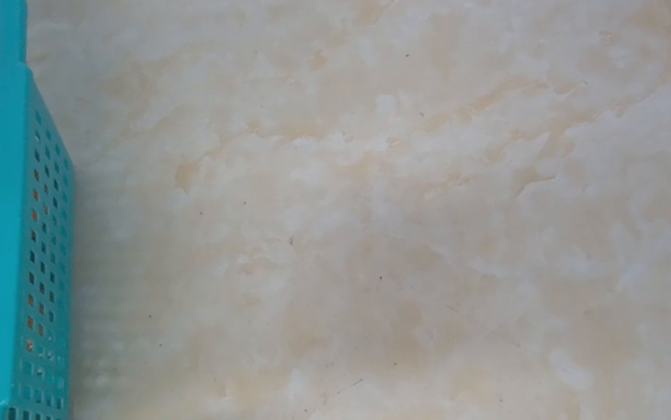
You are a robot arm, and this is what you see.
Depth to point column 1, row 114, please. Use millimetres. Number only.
203

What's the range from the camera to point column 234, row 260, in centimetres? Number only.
28.4

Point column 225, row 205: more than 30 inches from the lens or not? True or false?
False.

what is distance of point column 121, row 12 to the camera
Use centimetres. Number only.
36.4

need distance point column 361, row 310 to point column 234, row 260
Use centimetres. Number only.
8.2

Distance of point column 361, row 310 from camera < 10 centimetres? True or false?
False.

